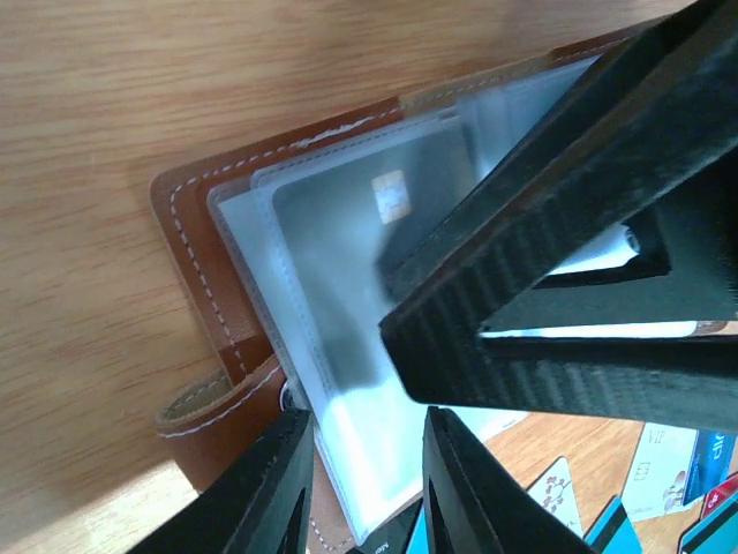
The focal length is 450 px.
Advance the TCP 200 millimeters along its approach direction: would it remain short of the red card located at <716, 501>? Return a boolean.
False
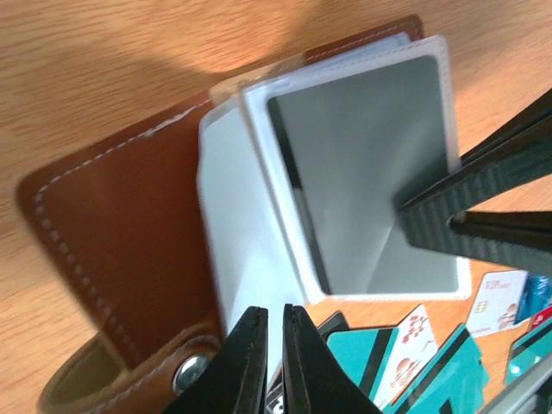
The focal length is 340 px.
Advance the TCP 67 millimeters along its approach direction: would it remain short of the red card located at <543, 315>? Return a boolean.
True
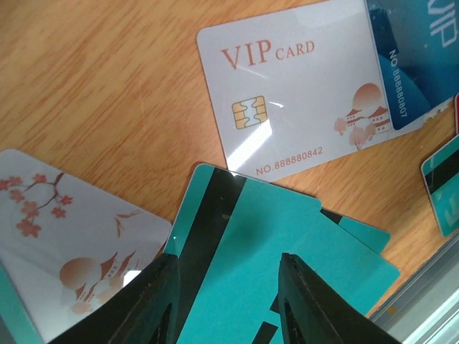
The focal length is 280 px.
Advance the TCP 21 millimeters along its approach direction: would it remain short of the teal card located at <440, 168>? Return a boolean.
True
